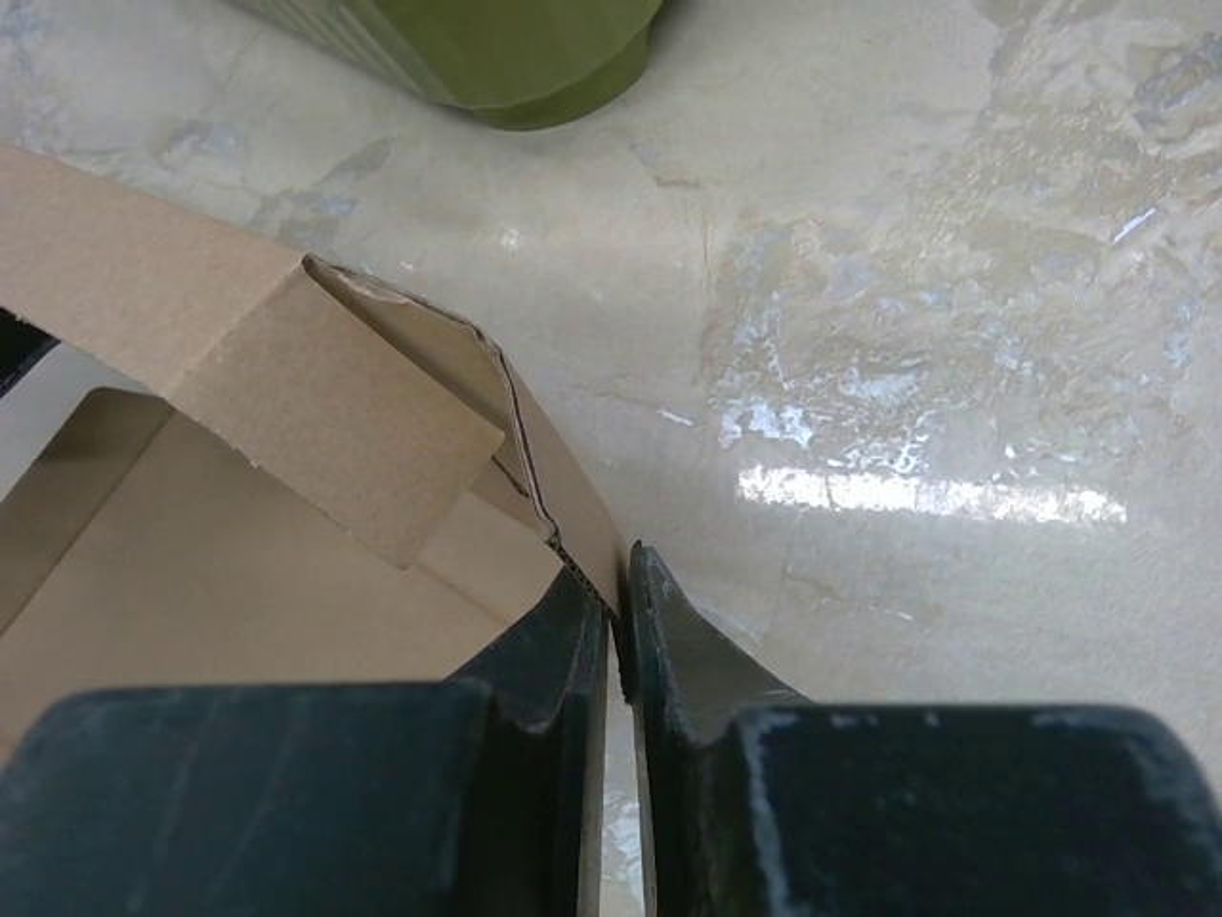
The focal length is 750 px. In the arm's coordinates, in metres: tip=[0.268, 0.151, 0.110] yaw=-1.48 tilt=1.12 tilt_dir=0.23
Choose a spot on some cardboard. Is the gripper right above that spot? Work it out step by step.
Cardboard: pixel (346, 497)
Where the gripper would land: (619, 560)
Error right in the image ≈ -0.022 m
Error up in the image ≈ 0.003 m
Image right, in the arm's axes = (cos(yaw), sin(yaw)) = (cos(-1.48), sin(-1.48)) = (0.091, -0.996)
Image up, in the arm's axes = (-sin(yaw), cos(yaw)) = (0.996, 0.091)
Move = error right × image right + error up × image up = -0.022 × (0.091, -0.996) + 0.003 × (0.996, 0.091) = (0.001, 0.022) m
New position = tip + move = (0.268, 0.151) + (0.001, 0.022) = (0.269, 0.173) m
Length of the move = √(0.001² + 0.022²) = 0.022 m
Lined up (within 0.02 m)? 0.022 ≥ 0.02, so no
